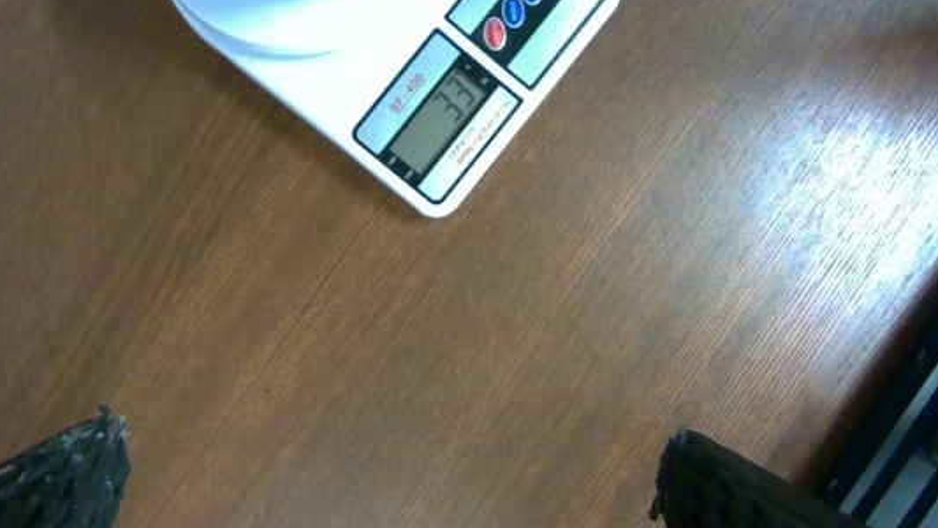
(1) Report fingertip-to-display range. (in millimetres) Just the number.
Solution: 212
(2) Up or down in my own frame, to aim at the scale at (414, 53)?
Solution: up
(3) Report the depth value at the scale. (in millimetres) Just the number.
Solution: 278
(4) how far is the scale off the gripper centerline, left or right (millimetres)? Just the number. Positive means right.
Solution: 7
